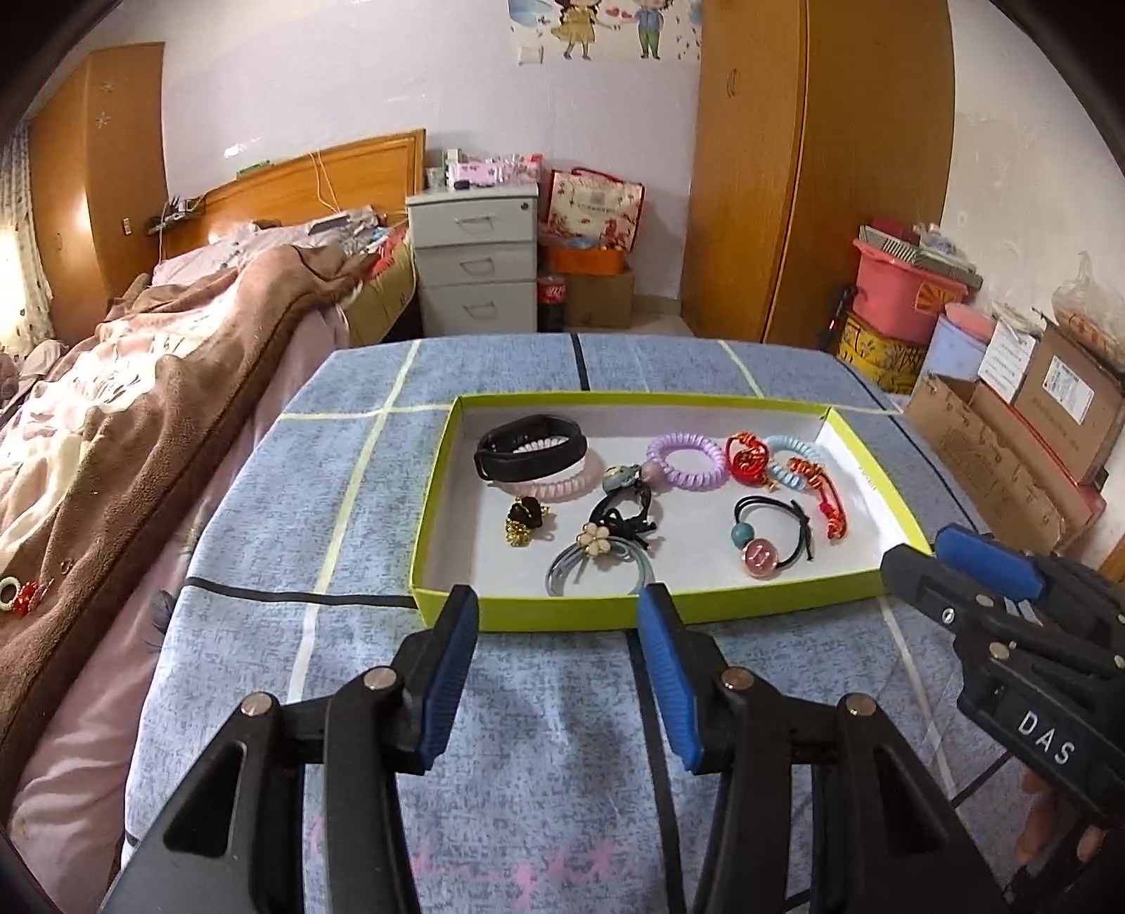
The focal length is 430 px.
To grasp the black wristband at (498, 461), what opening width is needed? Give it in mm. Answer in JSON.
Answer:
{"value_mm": 66}
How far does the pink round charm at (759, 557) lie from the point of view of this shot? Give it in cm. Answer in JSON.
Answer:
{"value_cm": 20.5}
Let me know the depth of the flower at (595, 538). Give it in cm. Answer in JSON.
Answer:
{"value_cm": 20.9}
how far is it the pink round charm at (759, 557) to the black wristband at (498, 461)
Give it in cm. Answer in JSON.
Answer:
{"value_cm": 15.0}
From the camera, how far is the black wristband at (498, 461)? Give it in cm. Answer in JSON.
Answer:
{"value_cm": 23.6}
